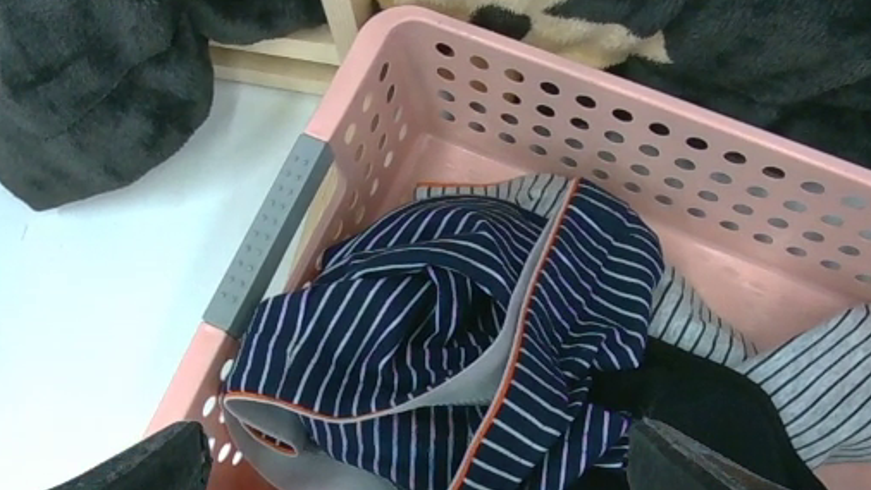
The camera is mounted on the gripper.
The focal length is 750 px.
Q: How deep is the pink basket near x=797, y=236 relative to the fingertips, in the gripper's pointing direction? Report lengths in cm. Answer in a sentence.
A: In the gripper's forward direction, the gap from the tips to the pink basket near x=797, y=236 measures 14.4 cm.
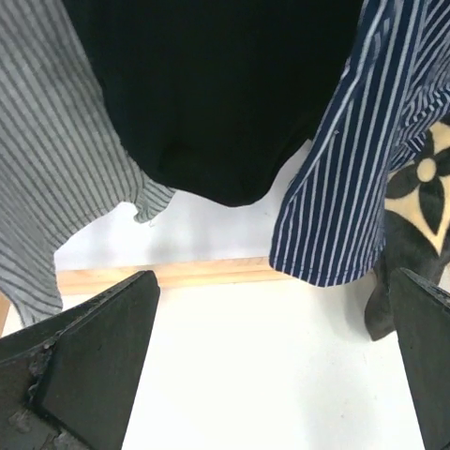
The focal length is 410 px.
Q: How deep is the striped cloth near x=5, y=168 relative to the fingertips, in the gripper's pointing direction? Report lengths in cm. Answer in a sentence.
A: In the gripper's forward direction, the gap from the tips to the striped cloth near x=5, y=168 measures 10.7 cm.
